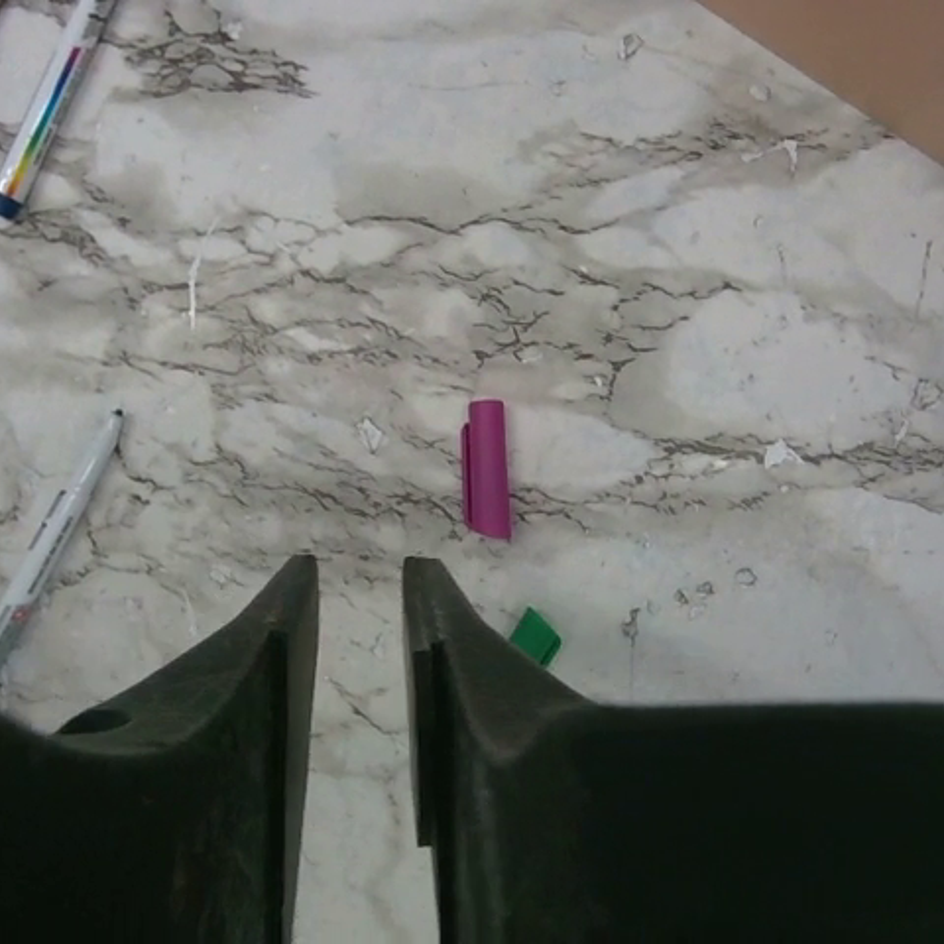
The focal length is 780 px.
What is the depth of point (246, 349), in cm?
25.8
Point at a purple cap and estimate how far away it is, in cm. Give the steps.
Location: (482, 437)
Endpoints: (483, 402), (487, 535)
Apparent size = √((487 - 483)² + (535 - 402)²) = 133 px
True size ≈ 4.0 cm
Distance from the camera = focal length × true size / apparent size = 780 × 4.0 / 133 = 23.5 cm
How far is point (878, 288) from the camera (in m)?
0.222
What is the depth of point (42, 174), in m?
0.274
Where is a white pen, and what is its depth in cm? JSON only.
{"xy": [46, 549], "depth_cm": 26.1}
